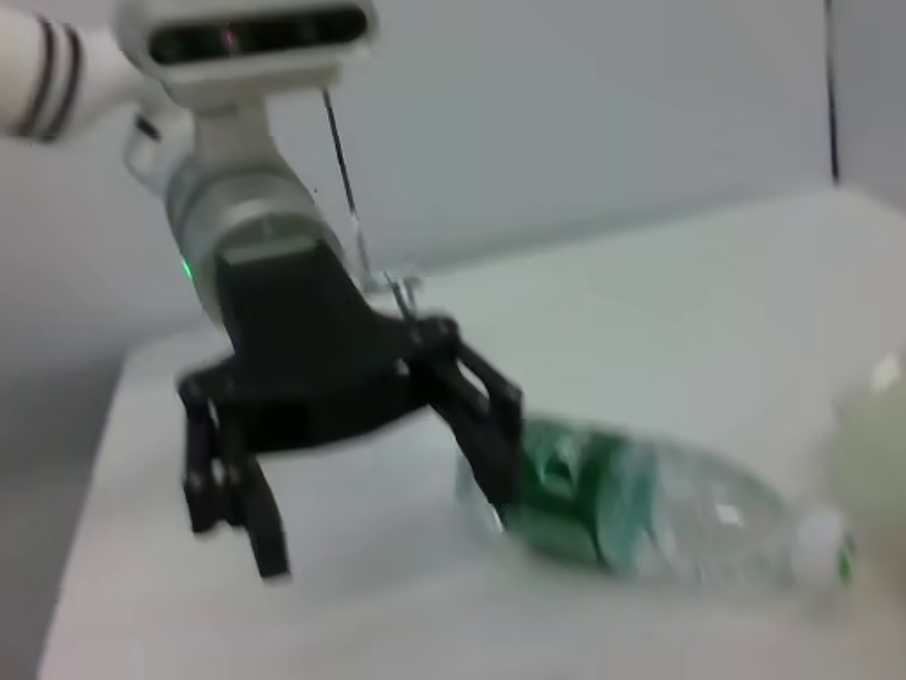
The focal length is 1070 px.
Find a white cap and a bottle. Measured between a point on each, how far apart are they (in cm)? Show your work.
White cap: pixel (820, 550), depth ≈ 41.2 cm
Bottle: pixel (611, 502), depth ≈ 44.7 cm
Offset in the image plane ≈ 7.6 cm
Depth offset = 44.7 - 41.2 = 3.5 cm
Distance = √(offset in the image plane² + depth offset²) = √(7.6² + 3.5²) = 8.4 cm
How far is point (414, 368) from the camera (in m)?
0.350
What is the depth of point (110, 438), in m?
0.687
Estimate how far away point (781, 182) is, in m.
0.910
